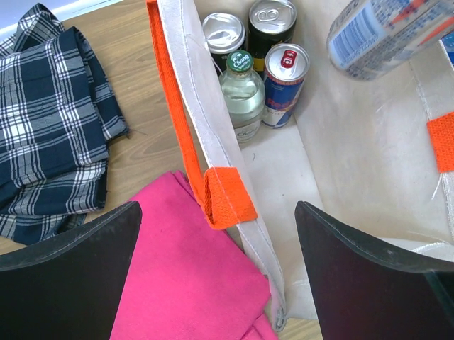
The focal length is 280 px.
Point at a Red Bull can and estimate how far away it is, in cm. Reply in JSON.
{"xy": [287, 63], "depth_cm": 31.9}
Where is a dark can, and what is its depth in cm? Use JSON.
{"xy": [272, 23], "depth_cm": 31.9}
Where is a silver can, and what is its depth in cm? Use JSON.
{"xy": [224, 31], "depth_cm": 31.5}
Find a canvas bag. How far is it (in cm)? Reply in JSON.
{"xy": [352, 155], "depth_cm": 30.6}
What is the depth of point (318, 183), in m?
0.409
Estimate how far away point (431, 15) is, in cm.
13.5
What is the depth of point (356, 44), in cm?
17.1
